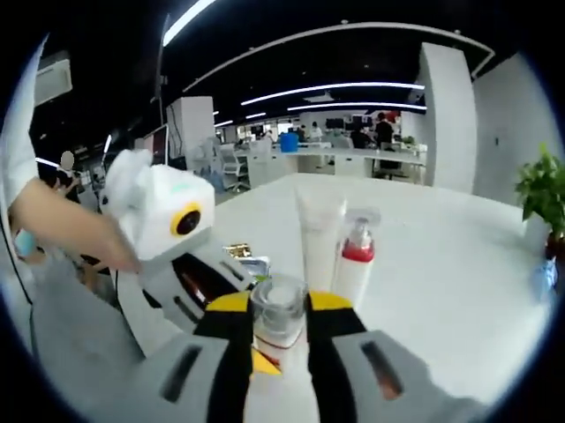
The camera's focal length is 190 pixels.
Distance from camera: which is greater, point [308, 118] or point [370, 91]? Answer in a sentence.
That's point [308, 118].
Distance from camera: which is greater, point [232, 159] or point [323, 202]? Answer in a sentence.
That's point [232, 159].
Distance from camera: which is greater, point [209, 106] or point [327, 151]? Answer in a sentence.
That's point [209, 106].
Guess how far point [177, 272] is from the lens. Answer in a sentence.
It's about 0.13m away.
